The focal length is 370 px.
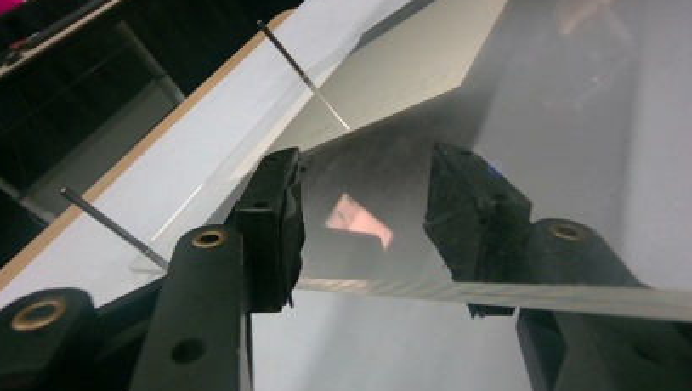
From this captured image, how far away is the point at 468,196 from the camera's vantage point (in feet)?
0.282

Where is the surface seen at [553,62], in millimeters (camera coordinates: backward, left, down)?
(-247, -139, -90)

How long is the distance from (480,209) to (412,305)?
9.6 centimetres

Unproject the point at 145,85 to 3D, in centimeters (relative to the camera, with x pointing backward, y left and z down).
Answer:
(-174.5, 95.4, -52.1)

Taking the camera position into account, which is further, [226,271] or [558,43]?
[558,43]

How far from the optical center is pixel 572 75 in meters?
0.230

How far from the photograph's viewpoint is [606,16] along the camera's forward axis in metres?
0.259

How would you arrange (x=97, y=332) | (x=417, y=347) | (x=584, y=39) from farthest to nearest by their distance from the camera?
(x=584, y=39) > (x=417, y=347) > (x=97, y=332)

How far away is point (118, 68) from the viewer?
1.641 meters

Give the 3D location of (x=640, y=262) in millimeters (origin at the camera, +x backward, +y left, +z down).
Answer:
(-141, -113, 26)

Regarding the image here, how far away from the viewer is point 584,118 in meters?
0.202

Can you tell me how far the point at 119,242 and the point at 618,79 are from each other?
37.0 centimetres

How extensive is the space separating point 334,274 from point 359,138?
11.6 centimetres

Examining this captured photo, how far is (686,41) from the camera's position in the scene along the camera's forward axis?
0.696 feet

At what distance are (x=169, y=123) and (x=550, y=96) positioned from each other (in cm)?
46.5

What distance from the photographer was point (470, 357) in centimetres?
14.1

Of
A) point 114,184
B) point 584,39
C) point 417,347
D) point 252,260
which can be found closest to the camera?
point 252,260

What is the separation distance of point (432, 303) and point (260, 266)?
99mm

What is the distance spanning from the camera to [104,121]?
5.341 ft

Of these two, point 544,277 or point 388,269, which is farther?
point 388,269

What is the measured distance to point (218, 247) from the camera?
75mm

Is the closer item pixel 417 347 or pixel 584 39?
pixel 417 347

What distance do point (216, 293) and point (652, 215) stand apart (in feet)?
0.567
